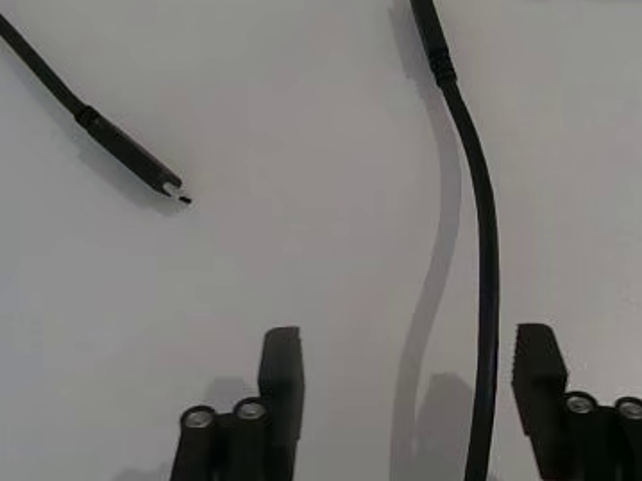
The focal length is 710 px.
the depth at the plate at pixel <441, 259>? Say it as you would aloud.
not in this picture
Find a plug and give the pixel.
<422, 0>
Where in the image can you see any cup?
not visible
